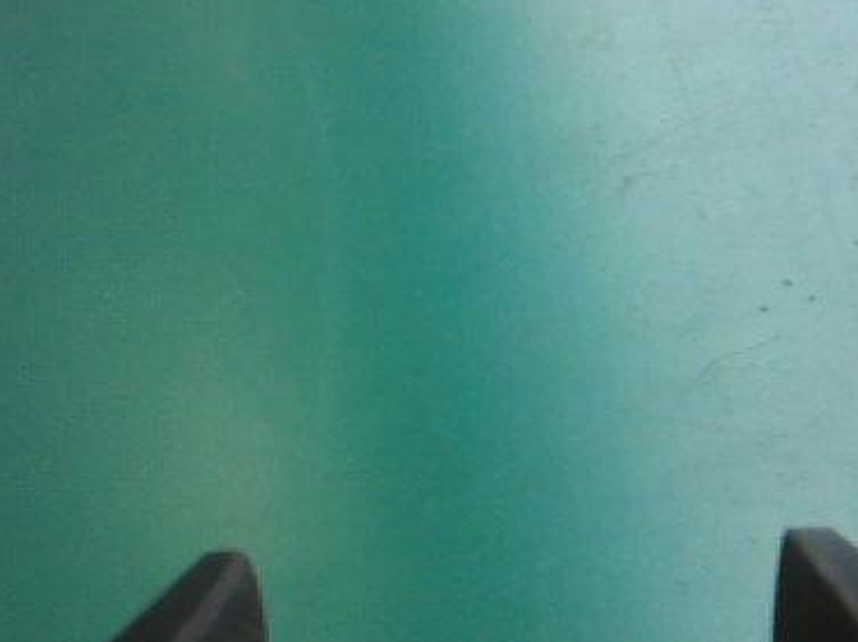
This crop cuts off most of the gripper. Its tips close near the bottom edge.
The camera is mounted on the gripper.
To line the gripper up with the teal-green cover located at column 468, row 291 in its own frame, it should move 0.013 m to the left and 0.070 m down.
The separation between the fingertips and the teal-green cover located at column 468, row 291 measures 0.318 m.
